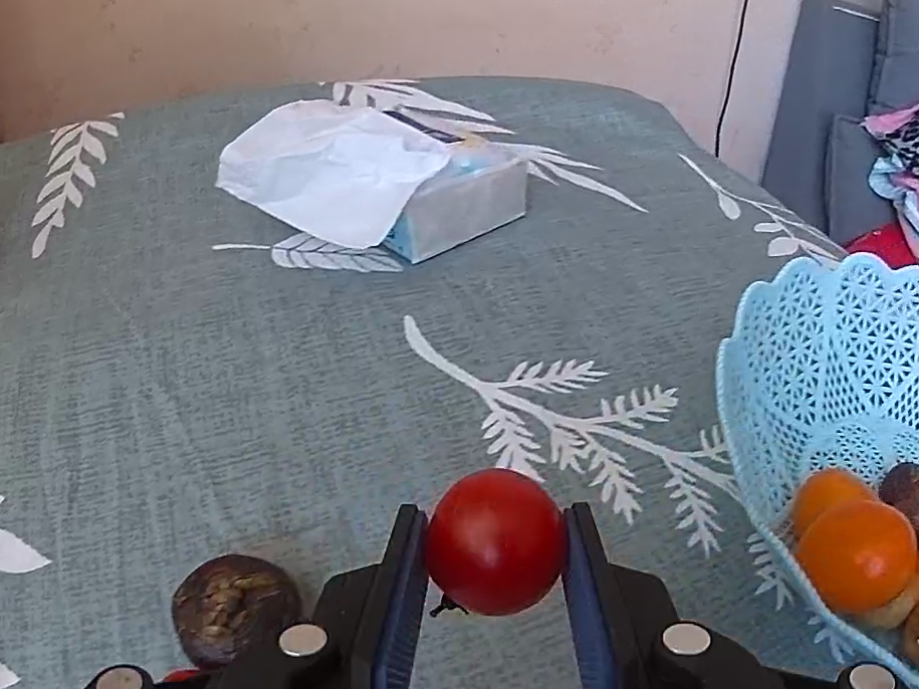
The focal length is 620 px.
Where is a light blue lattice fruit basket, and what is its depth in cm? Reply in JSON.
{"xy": [854, 366], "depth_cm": 26.7}
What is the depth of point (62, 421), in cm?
22.2
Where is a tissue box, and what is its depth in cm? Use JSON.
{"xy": [480, 189], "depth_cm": 33.1}
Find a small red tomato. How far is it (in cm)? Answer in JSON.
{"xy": [497, 533], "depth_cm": 10.6}
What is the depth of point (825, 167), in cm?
129.2
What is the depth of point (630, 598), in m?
0.087
